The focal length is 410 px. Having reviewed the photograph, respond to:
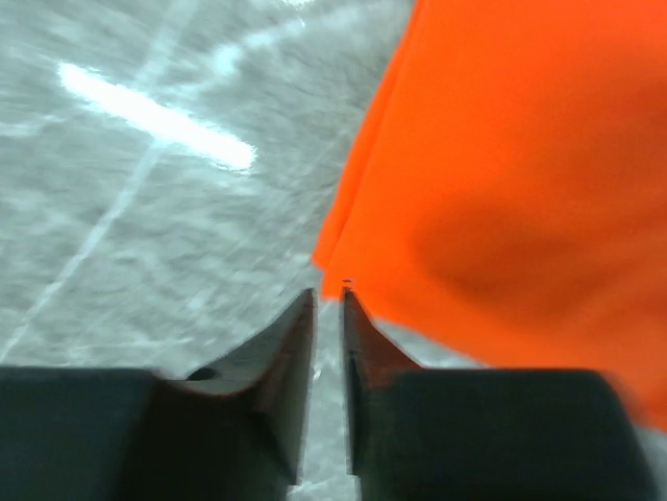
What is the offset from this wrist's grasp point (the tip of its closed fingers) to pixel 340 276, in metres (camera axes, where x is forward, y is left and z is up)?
(0.055, -0.005, 0.005)

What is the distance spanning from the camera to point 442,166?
166 mm

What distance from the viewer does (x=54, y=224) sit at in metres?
0.238

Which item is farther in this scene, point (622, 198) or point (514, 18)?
point (622, 198)

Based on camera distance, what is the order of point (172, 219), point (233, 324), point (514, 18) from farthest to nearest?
point (233, 324) > point (172, 219) > point (514, 18)

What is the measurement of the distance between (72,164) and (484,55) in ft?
0.691

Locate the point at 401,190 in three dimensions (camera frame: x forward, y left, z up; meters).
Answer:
(0.176, -0.026, 0.025)

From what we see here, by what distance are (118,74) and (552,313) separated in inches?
9.12

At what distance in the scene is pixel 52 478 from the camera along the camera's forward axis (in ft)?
0.095

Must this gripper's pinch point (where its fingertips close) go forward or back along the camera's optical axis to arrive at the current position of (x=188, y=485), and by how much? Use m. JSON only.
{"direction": "back", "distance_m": 0.107}

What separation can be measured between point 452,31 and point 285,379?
131mm

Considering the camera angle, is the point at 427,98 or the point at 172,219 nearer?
the point at 427,98

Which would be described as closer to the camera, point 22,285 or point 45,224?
point 45,224

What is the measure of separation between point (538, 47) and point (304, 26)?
0.094 m

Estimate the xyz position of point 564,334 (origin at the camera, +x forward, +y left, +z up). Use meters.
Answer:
(0.188, -0.103, -0.040)

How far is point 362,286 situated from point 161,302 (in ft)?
0.436

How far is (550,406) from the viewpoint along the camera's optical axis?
32 mm

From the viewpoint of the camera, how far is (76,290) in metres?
0.258

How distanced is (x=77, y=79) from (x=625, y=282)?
27.0cm

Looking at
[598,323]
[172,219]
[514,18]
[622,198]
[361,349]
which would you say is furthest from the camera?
[172,219]

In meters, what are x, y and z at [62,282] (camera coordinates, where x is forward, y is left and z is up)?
(0.257, 0.177, -0.022)

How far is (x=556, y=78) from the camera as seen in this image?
145 millimetres

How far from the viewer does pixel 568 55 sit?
141 mm

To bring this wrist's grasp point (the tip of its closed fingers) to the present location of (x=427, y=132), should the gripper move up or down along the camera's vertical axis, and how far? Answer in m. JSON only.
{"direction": "up", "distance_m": 0.064}

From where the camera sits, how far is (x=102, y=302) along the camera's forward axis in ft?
0.851

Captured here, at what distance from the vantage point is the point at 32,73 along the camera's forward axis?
20.0cm

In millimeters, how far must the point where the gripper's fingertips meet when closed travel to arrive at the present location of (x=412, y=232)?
56
